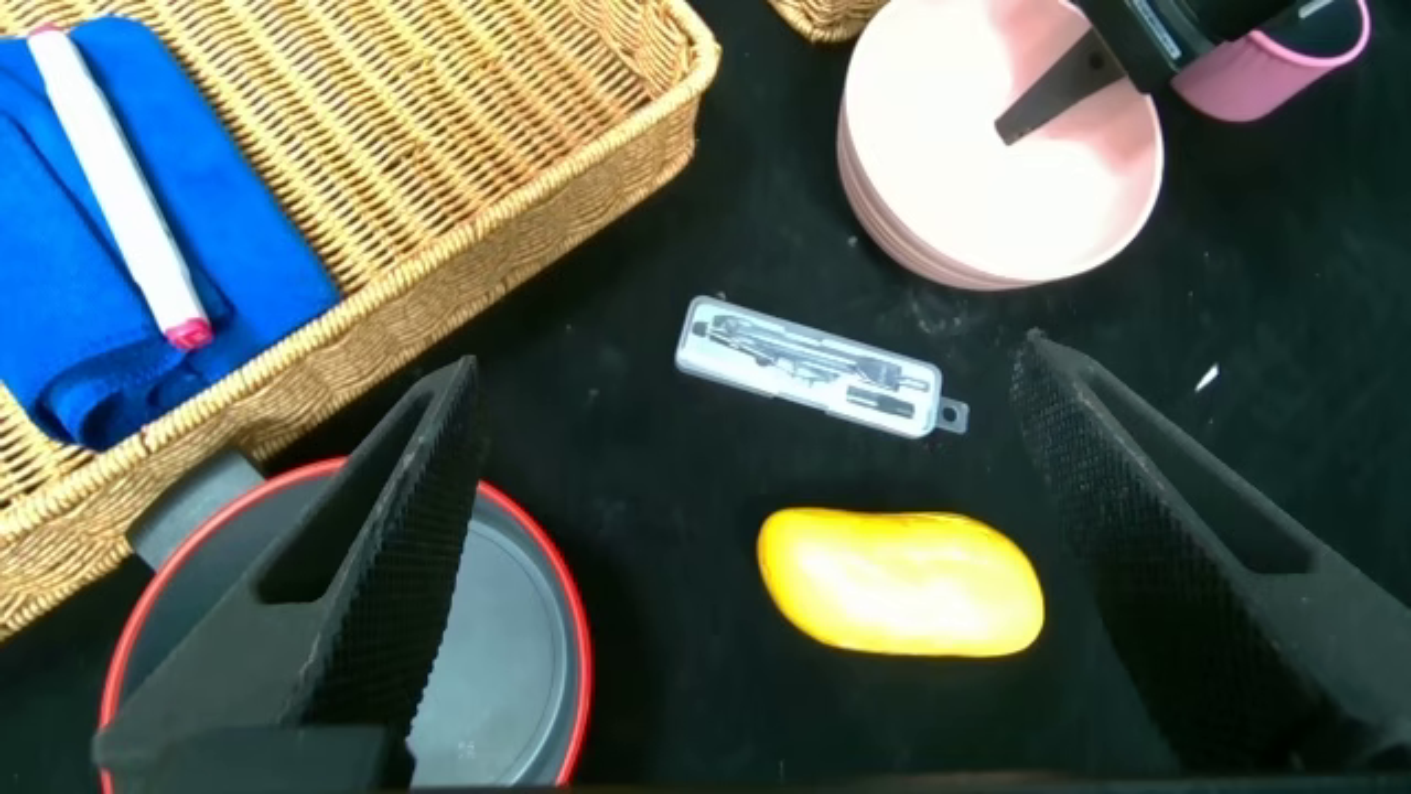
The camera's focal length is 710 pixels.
[request] Is the white case at (752, 351) too wide to grasp if the fingers open to 2 cm? Reply YES or NO.
[reply] YES.
[request] Would the gripper, opening to 2 cm, be wide enough for the yellow mango-like fruit at (909, 583)? Reply YES or NO.
[reply] NO.
[request] When the white case at (752, 351) is moved to the yellow mango-like fruit at (909, 583), is the motion up or down in the image?
[reply] down
